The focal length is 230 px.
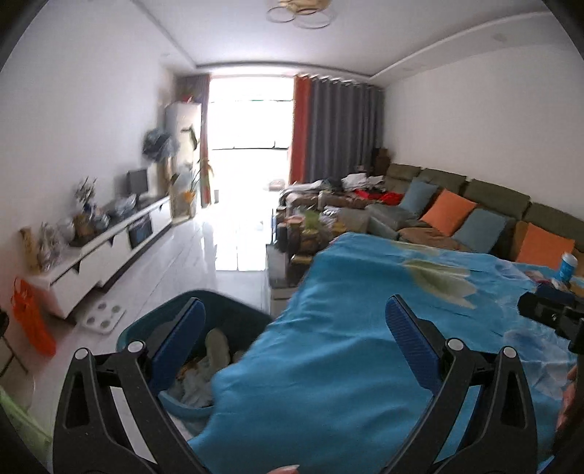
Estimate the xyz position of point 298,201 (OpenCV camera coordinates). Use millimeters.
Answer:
(41, -331, 2235)

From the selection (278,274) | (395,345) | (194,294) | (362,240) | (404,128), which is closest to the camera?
(395,345)

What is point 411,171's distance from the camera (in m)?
2.357

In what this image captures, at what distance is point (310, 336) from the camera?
7.69 inches

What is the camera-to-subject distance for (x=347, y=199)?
90.45 inches

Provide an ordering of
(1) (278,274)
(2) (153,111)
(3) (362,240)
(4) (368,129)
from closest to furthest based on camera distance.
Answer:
(3) (362,240) < (1) (278,274) < (2) (153,111) < (4) (368,129)

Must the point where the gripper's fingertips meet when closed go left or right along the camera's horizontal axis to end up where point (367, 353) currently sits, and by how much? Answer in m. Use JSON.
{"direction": "right", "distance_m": 0.065}

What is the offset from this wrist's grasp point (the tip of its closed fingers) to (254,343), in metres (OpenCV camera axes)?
(-0.037, 0.067, 0.059)

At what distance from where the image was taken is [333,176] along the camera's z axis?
3498mm

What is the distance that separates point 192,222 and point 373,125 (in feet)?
10.412

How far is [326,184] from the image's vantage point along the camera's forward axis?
266.5 centimetres

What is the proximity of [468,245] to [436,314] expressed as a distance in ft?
4.822

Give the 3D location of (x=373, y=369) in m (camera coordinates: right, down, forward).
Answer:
(0.067, 0.113, 0.155)

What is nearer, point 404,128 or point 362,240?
point 362,240

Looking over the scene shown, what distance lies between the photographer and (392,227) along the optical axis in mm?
1764

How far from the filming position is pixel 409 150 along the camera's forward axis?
264.1 cm

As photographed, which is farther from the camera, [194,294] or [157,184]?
[157,184]

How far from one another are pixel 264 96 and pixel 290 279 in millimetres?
3417

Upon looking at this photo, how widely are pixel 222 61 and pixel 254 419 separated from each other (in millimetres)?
3592

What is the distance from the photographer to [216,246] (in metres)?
2.118

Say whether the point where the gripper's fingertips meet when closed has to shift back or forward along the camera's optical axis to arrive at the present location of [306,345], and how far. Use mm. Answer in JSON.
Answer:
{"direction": "forward", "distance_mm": 54}

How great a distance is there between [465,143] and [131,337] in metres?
2.647

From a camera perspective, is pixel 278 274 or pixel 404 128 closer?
pixel 278 274

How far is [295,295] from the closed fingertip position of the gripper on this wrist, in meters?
0.137

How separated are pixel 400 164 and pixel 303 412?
3.337m

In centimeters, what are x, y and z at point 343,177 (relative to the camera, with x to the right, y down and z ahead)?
(80.9, -94.1, 350.8)

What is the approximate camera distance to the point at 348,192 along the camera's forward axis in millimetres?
2728
